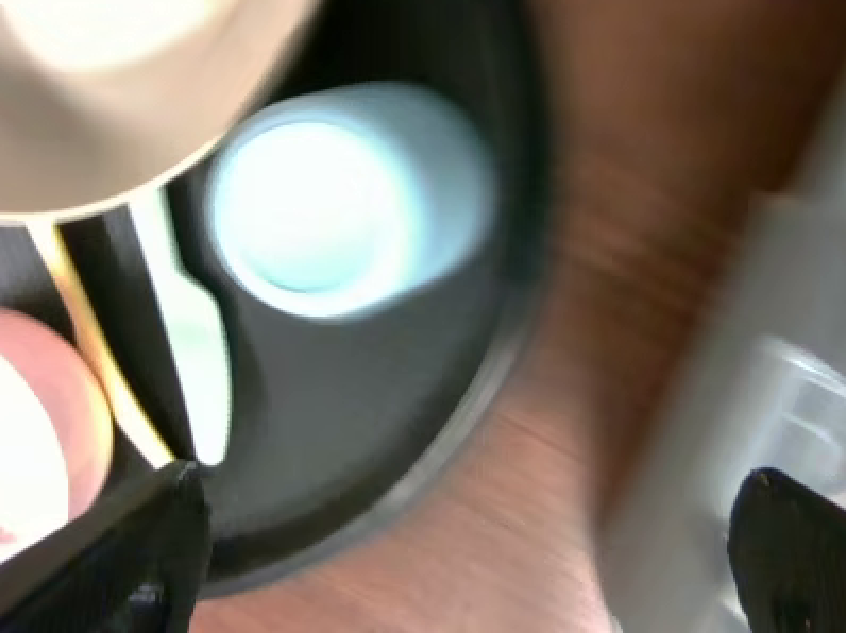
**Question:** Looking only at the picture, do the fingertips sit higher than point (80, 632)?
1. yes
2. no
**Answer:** 1. yes

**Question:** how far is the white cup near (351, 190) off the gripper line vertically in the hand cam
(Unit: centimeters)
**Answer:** Up: 1.3 cm

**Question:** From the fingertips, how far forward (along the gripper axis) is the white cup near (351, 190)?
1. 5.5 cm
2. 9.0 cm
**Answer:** 2. 9.0 cm

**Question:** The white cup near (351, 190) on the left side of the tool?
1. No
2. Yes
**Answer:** 2. Yes

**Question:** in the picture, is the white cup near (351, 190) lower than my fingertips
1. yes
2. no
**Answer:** 2. no

